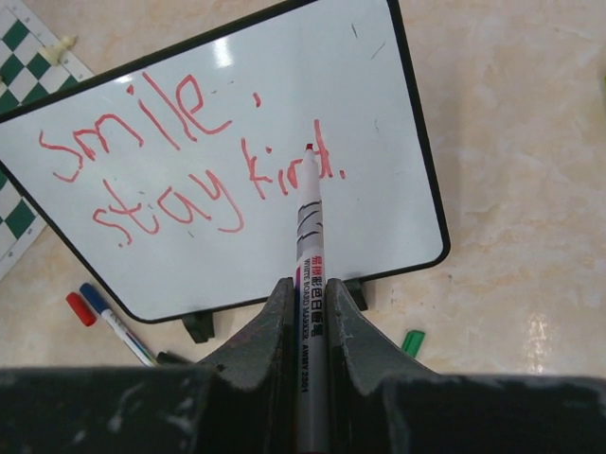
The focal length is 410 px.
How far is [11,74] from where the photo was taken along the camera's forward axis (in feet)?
1.85

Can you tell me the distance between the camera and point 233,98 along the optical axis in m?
0.26

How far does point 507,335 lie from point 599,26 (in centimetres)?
27.5

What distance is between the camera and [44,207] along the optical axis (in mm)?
329

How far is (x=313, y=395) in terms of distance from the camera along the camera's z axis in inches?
3.86

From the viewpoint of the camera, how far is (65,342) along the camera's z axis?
1.482 ft

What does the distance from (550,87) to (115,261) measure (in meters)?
0.40

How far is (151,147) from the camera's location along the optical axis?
28.8cm

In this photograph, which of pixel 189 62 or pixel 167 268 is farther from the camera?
pixel 167 268

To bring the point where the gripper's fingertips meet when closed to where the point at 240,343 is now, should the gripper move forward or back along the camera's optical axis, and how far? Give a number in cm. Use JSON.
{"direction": "back", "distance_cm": 6.3}

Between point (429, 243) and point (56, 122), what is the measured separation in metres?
0.28

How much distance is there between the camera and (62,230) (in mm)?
341

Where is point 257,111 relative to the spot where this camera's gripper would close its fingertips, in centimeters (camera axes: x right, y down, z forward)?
(-3.4, -9.6, 11.8)

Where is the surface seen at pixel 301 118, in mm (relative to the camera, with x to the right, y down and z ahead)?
(-1, -70, 266)

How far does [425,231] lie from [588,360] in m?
0.16

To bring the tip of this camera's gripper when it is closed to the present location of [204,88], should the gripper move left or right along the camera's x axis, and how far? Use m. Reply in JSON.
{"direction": "left", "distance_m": 0.066}

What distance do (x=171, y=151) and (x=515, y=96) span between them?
28.9 centimetres

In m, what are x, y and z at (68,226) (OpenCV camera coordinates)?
(-0.187, 0.000, 0.337)

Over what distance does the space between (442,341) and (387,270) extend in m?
0.07

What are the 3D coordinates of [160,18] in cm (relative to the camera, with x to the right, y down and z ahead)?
(-17.0, -25.0, 49.8)

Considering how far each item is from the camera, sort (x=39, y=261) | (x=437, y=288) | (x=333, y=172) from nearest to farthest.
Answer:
1. (x=333, y=172)
2. (x=437, y=288)
3. (x=39, y=261)

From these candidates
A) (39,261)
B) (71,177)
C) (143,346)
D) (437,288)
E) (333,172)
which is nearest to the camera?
(333,172)

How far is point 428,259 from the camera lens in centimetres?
32.2

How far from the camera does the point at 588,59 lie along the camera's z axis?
33.2 centimetres

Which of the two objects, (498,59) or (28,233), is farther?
(28,233)

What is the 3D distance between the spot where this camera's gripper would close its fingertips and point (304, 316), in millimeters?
47
